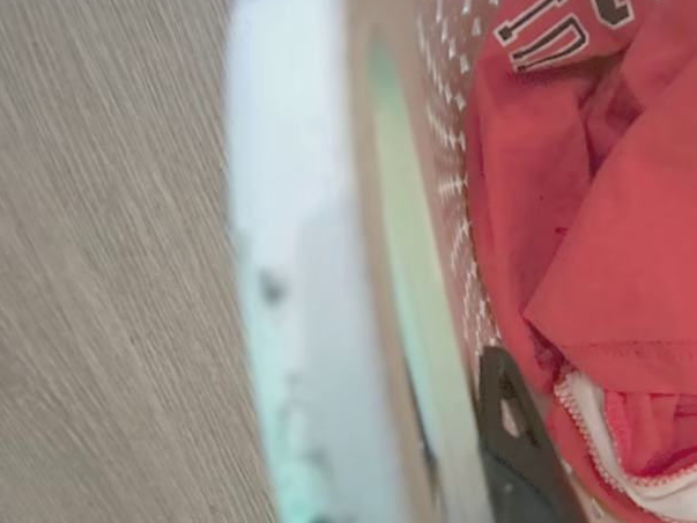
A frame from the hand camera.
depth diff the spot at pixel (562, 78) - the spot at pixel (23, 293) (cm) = -17.6
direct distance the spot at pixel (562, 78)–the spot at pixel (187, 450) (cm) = 28.3
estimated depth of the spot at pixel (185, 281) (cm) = 30.5
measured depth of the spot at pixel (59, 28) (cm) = 28.2
